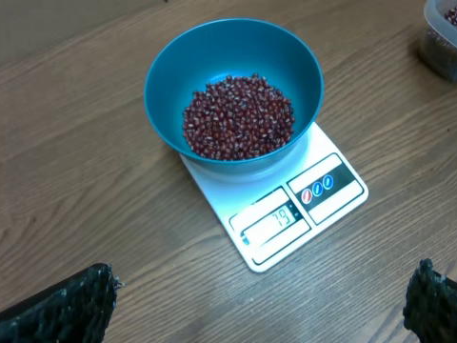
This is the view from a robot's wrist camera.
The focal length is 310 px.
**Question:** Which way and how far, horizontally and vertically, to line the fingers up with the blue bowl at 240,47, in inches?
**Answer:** Roughly 1.1 inches left and 1.8 inches up.

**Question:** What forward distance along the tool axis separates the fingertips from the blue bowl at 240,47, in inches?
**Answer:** Still 11.9 inches.

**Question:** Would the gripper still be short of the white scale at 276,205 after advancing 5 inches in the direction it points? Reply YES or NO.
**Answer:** YES

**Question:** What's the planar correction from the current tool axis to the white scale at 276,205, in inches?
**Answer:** It's 0.5 inches right and 4.1 inches down.

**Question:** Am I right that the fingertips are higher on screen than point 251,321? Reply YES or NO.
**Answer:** YES.

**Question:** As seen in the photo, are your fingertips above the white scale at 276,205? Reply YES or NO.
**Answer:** NO.

